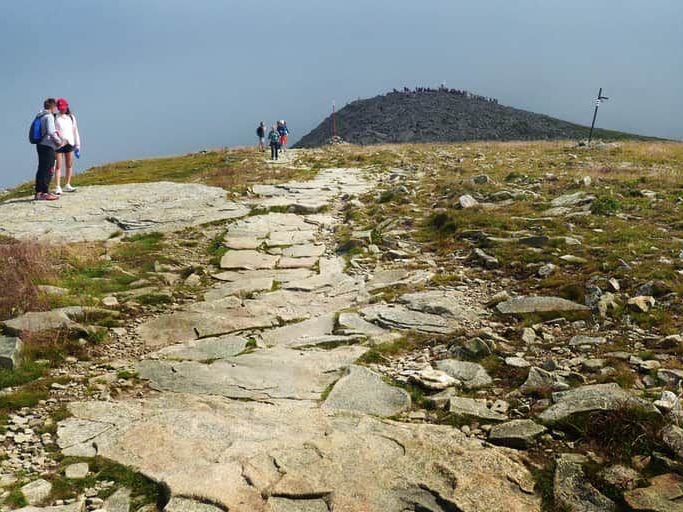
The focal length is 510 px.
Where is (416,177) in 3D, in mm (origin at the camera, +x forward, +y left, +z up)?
(24154, -3586, 3750)

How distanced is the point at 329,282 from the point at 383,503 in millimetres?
7410

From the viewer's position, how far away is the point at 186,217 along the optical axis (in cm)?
1694

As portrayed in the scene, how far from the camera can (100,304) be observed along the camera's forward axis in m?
9.92

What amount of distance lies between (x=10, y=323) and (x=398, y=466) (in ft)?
22.9

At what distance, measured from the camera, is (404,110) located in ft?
252

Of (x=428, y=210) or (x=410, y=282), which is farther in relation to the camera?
(x=428, y=210)

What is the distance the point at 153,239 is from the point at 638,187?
15.8 meters

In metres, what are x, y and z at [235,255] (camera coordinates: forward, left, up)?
(13.63, 2.81, 0.02)

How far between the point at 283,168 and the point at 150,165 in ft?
38.4

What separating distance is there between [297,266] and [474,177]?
1073 cm

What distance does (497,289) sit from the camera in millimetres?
10209

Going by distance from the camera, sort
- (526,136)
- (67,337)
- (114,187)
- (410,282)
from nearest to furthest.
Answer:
(67,337) → (410,282) → (114,187) → (526,136)

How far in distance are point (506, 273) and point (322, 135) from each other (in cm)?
7155

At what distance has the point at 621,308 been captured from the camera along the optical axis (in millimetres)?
8380

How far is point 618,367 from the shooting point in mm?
6699

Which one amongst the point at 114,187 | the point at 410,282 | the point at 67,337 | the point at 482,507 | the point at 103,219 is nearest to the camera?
the point at 482,507

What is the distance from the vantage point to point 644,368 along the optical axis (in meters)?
6.57

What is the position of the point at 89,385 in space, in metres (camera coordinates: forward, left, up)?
(7.26, 3.53, -1.81)

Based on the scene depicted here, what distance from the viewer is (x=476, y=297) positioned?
10.00 metres

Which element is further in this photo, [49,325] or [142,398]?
[49,325]

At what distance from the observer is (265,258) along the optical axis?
44.4ft
